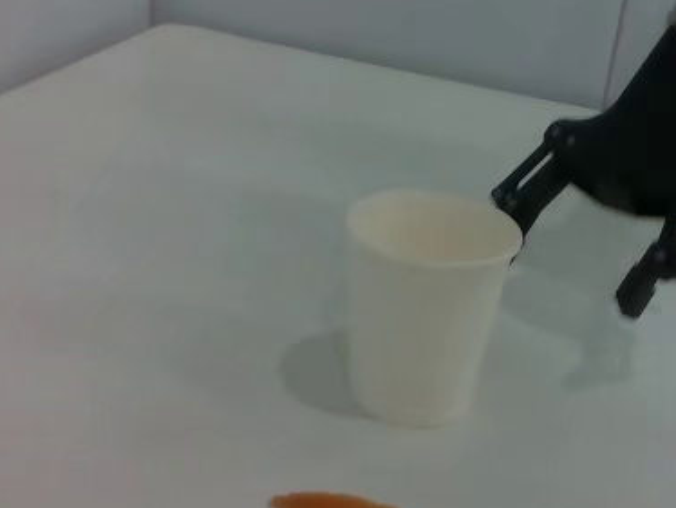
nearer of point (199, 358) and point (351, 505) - Point (351, 505).
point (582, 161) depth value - 0.481 m.
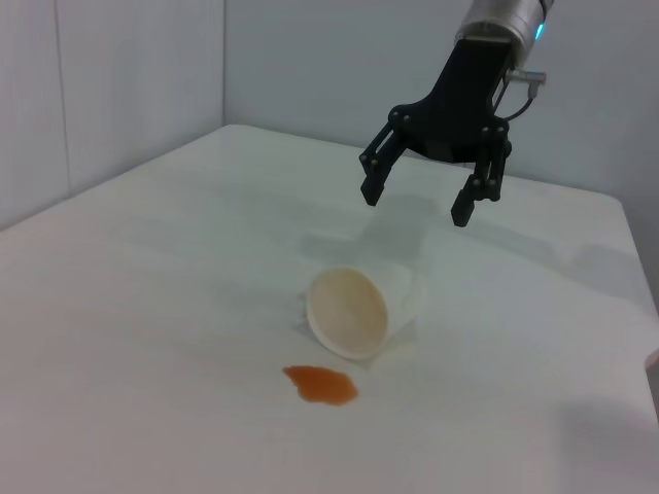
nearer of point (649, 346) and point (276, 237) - Point (649, 346).
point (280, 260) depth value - 0.586 m.
